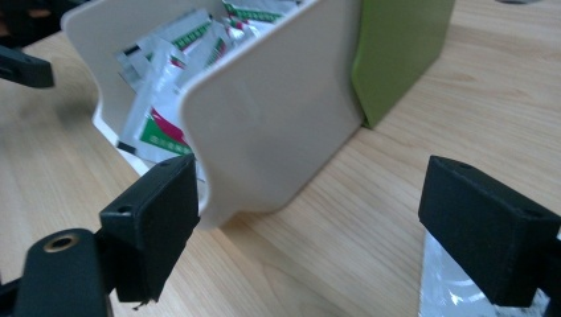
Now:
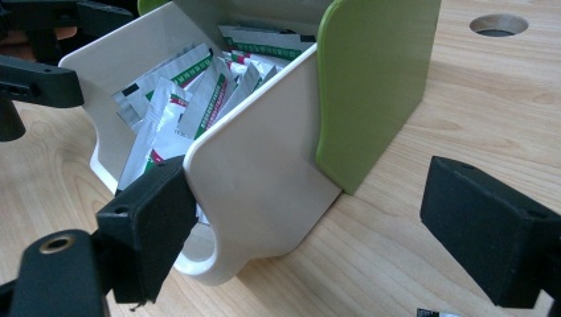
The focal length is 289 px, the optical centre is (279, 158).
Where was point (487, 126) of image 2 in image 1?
[499, 78]
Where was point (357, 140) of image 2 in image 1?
[384, 71]
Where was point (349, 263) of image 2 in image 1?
[369, 180]
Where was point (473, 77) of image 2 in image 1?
[489, 38]
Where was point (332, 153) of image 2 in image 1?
[365, 74]
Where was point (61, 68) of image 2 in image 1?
moved
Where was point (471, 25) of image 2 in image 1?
out of view
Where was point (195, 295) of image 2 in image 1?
hidden
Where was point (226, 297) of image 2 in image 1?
hidden
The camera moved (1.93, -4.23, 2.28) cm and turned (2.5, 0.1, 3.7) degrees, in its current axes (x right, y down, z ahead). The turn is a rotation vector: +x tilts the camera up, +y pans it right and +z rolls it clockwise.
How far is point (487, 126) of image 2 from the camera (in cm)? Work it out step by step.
Match in image 1: (499, 78)
Lens distortion: small
Corrected for the turn = (499, 78) rotated by (-2.5, -0.1, -3.7) degrees = (490, 78)
Shift in y = 78 - 126 = -48 px
Pixels from centre = 78 - 158 = -80 px
Depth = (focal length * move down - pixels from centre * move ahead) / shift = (289 * (-4.23) - (-80) * 2.28) / (-48) = (-1222.47 - (-182.4)) / (-48) = -1040.07 / (-48) = 21.7 cm
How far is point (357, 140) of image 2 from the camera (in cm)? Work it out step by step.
Match in image 1: (384, 71)
Lens distortion: small
Corrected for the turn = (384, 71) rotated by (-2.5, -0.1, -3.7) degrees = (377, 78)
Shift in y = 78 - 140 = -62 px
Pixels from centre = 78 - 158 = -80 px
Depth = (focal length * move down - pixels from centre * move ahead) / shift = (289 * (-4.23) - (-80) * 2.28) / (-62) = (-1222.47 - (-182.4)) / (-62) = -1040.07 / (-62) = 16.8 cm
